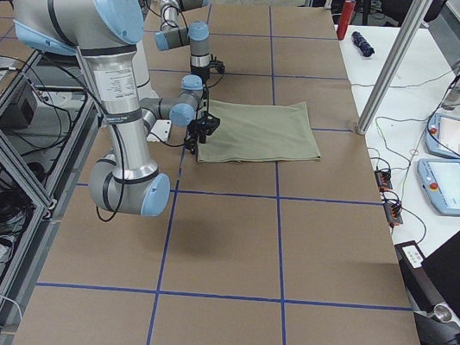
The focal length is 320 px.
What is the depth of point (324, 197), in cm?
123.4
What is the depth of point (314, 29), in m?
1.971
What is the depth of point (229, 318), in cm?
97.4
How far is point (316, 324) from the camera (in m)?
0.964
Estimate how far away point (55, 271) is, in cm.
105.8
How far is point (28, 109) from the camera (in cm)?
249.3
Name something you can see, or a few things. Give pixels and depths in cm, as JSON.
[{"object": "red cylinder tube", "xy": [346, 15], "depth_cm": 198.9}, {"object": "black monitor with stand", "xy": [450, 290], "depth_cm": 93.2}, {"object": "orange black electronics board", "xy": [393, 208], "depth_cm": 127.9}, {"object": "black box under rack", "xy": [18, 114], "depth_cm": 242.1}, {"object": "aluminium frame rack", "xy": [5, 196], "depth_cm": 206.3}, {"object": "folded dark blue umbrella", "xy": [358, 40], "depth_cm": 202.9}]
